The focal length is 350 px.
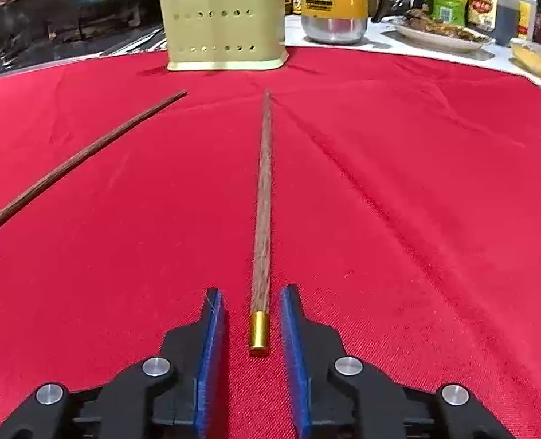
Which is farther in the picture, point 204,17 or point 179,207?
point 204,17

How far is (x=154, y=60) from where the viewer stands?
427 mm

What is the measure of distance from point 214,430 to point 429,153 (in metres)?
0.21

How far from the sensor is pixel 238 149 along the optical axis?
0.23 meters

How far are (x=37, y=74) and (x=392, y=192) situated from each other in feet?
1.92

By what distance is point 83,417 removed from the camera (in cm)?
6.1

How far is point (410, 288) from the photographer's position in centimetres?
13.8

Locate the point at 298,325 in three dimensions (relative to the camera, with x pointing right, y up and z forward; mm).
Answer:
(8, -30, 98)

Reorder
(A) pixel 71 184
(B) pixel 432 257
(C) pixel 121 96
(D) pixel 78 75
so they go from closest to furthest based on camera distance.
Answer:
(B) pixel 432 257 < (A) pixel 71 184 < (C) pixel 121 96 < (D) pixel 78 75

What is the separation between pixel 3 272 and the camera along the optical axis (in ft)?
0.47

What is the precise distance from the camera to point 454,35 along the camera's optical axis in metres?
0.47

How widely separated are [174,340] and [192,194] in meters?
0.11

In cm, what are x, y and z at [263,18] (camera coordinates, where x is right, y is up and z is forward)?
(-0.5, 21.1, 32.8)

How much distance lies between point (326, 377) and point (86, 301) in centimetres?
10.9

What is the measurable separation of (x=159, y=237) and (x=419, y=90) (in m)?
0.29

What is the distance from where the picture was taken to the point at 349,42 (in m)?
0.47

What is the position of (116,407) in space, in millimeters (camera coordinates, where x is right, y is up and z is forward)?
(-32, -40, 62)

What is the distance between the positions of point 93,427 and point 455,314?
0.13m

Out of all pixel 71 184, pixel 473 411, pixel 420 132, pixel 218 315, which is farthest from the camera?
pixel 420 132

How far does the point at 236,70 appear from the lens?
0.37 meters

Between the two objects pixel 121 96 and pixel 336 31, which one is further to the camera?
pixel 336 31

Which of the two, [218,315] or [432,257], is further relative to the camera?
[432,257]

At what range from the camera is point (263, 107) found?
0.28m
